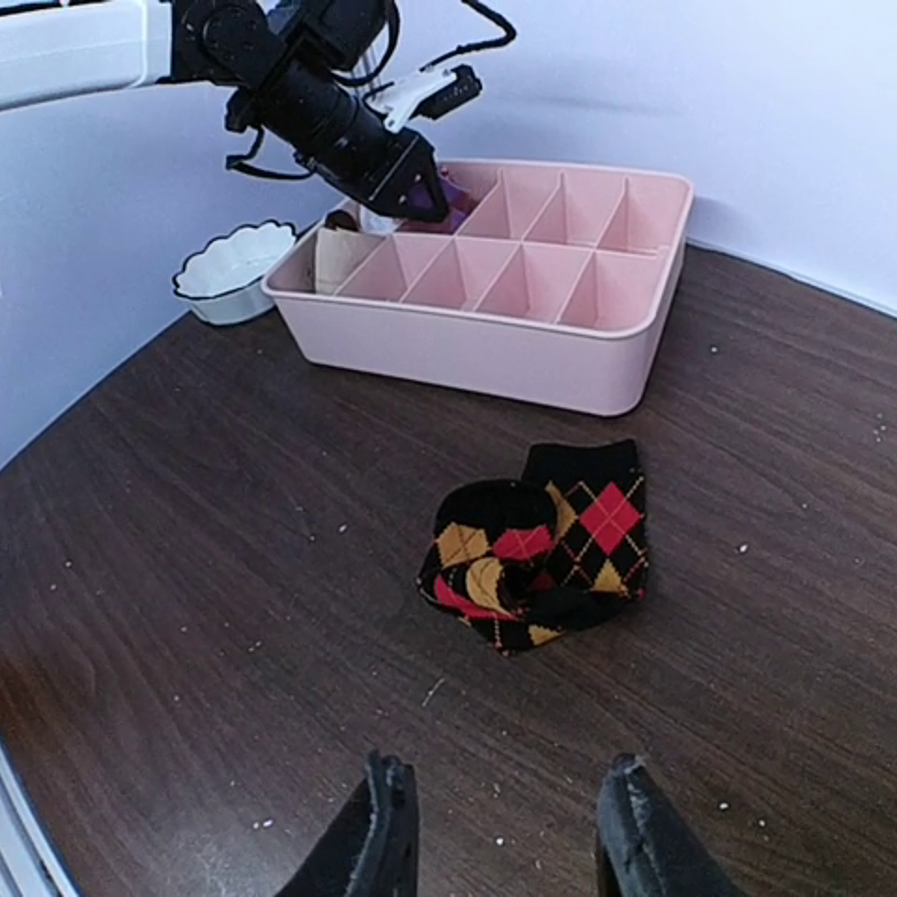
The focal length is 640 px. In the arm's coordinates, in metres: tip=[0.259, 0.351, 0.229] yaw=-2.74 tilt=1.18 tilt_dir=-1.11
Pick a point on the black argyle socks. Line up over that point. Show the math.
Black argyle socks: pixel (544, 541)
Spot straight below the gripper: (568, 879)
Error right in the image: about -0.002 m
Error up in the image: about 0.184 m
Image right, in the arm's axes = (cos(yaw), sin(yaw)) = (cos(-2.74), sin(-2.74)) = (-0.920, -0.391)
Image up, in the arm's axes = (-sin(yaw), cos(yaw)) = (0.391, -0.920)
Move = error right * image right + error up * image up = -0.002 * (-0.920, -0.391) + 0.184 * (0.391, -0.920) = (0.074, -0.168) m
Goal = tip + move = (0.259, 0.351) + (0.074, -0.168) = (0.333, 0.183) m
Distance to move = sqrt(0.074^2 + (-0.168)^2) = 0.184 m
Lined up to begin with (within 0.02 m)? 0.184 >= 0.02, so no
